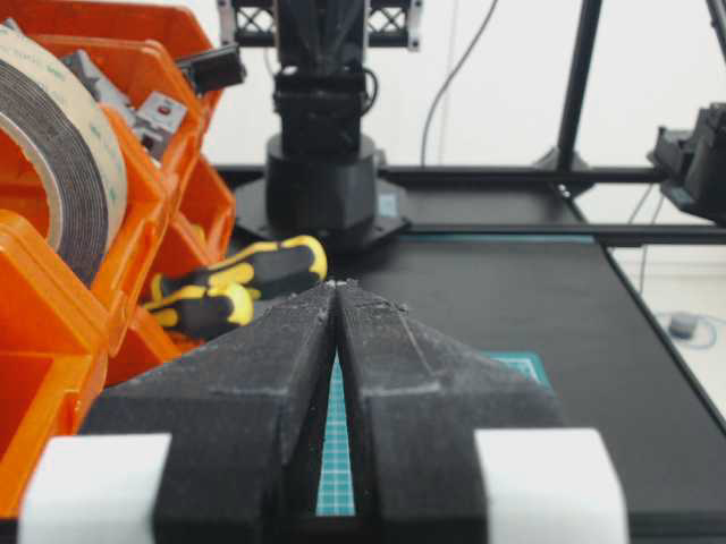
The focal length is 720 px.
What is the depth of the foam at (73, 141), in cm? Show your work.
Physical size ≈ 3.0 cm
Edge pixels: (28, 161), (110, 126)
Apparent size = √((110 − 28)² + (161 − 126)²) = 89 px
Depth = focal length × physical size ÷ apparent size = 720 × 3.0 ÷ 89 = 24.3 cm
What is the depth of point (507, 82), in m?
1.79
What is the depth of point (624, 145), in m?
1.86
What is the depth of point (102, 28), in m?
0.46
